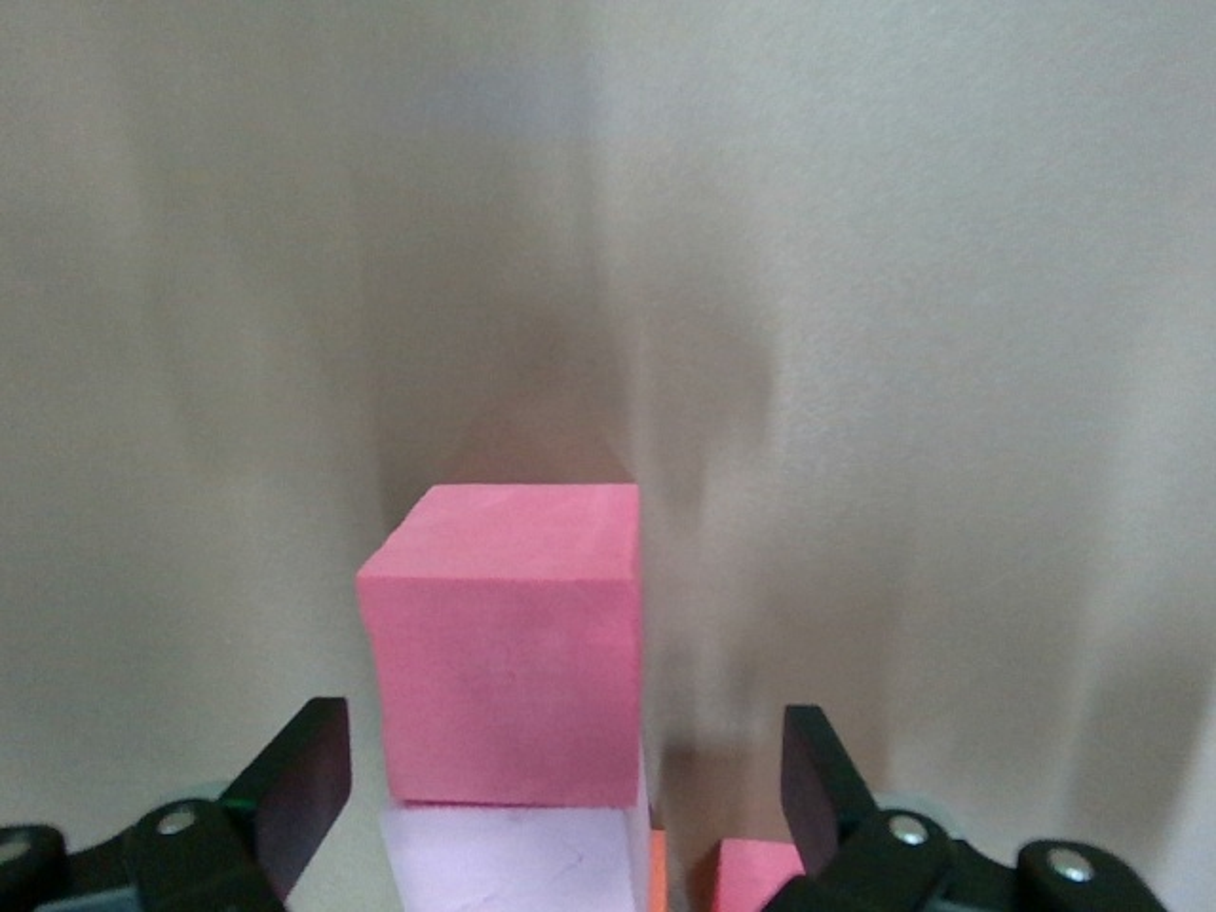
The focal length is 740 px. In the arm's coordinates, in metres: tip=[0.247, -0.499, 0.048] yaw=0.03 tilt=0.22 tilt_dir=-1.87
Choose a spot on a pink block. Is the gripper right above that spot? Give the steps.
Pink block: at (500, 597)
Going straight down, the gripper lands at: (567, 742)
Error right in the picture ~ -0.013 m
Error up in the picture ~ 0.036 m
Picture right, in the arm's axes = (cos(yaw), sin(yaw)) = (cos(0.03), sin(0.03)) = (1.000, 0.030)
Picture up, in the arm's axes = (-sin(yaw), cos(yaw)) = (-0.030, 1.000)
Move = error right * picture right + error up * picture up = -0.013 * (1.000, 0.030) + 0.036 * (-0.030, 1.000) = (-0.014, 0.036) m
New position = tip + move = (0.247, -0.499) + (-0.014, 0.036) = (0.233, -0.463) m
Length of the move = sqrt((-0.014)**2 + 0.036**2) = 0.039 m
Lined up (within 0.02 m)? 0.039 >= 0.02, so no
